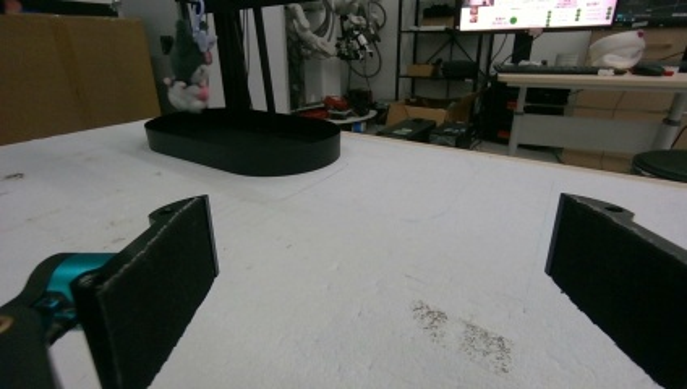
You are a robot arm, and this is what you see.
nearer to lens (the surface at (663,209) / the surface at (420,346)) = The surface at (420,346).
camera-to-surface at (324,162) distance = 39.3 cm.
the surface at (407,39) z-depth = 333.2 cm.
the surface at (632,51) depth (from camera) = 135.8 cm.
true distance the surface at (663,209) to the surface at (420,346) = 26.5 cm.
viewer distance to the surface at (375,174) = 37.3 cm.
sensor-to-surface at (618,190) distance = 32.5 cm.
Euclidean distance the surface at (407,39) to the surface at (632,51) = 223.3 cm.
